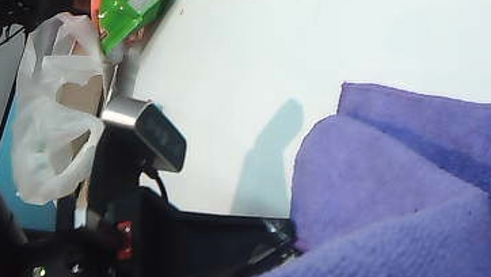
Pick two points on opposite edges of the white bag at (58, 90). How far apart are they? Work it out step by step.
Actual size ≈ 23.6 cm
Edges: (56, 199), (60, 14)
Size in the image = sqrt((60 - 56)^2 + (199 - 14)^2) = 185 px
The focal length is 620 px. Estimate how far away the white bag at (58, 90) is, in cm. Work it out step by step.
Distance from the camera = focal length * actual size / size in the image = 620 * 23.6 / 185 = 79.1 cm
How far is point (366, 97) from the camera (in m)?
0.354
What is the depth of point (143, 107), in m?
0.365
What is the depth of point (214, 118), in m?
0.545
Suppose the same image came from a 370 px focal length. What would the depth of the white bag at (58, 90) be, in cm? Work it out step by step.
Distance from the camera = focal length * actual size / size in the image = 370 * 23.6 / 185 = 47.2 cm
